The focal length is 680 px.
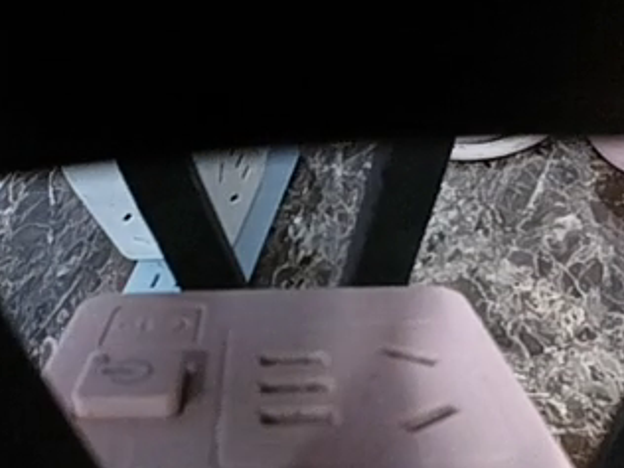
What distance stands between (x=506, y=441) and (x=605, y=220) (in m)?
0.214

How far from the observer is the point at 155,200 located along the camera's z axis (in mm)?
118

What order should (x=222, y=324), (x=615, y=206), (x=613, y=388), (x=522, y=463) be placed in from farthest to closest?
(x=615, y=206) > (x=613, y=388) > (x=222, y=324) > (x=522, y=463)

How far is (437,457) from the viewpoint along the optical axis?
62 millimetres

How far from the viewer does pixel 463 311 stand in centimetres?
9.5

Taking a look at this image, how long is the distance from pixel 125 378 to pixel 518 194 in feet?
0.769

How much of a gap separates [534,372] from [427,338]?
0.152 meters

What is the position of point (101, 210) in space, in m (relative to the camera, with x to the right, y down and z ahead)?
(-0.084, -0.011, 0.264)

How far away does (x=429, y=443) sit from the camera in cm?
6.4

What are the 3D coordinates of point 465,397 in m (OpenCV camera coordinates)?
(0.017, 0.018, 0.072)

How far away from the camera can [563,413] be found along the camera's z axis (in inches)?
8.10

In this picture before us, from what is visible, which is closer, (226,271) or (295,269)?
(226,271)

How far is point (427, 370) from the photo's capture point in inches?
3.05

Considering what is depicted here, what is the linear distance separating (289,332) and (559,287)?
18.1cm

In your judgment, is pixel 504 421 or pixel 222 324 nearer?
pixel 504 421

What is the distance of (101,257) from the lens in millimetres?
349

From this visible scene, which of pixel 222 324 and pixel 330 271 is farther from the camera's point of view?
pixel 330 271

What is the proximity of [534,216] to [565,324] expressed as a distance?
0.180 ft

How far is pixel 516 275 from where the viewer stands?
250 mm

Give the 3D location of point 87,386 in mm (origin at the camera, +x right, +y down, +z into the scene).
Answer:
(-25, 17, 71)

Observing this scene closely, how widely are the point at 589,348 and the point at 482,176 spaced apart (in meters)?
0.100

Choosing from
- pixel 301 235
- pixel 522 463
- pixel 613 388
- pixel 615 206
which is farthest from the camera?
pixel 301 235

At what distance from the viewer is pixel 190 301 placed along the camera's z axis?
0.315ft
